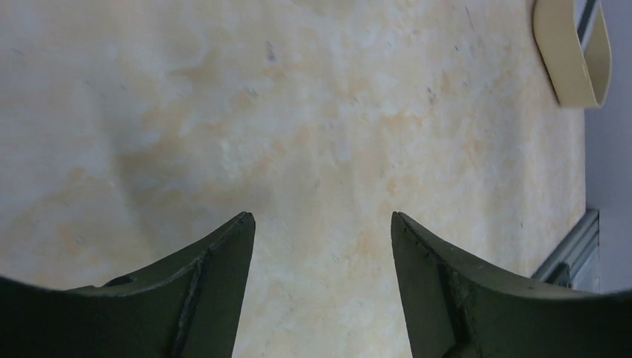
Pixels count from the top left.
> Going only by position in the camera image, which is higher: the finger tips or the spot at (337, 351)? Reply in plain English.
In the camera image, the finger tips appear higher than the spot at (337, 351).
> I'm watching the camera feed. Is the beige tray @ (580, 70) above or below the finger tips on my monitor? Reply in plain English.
The beige tray @ (580, 70) appears above the finger tips in the image.
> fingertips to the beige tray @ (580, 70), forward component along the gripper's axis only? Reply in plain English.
That'd be 28.1cm.
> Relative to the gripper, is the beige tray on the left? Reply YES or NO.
NO
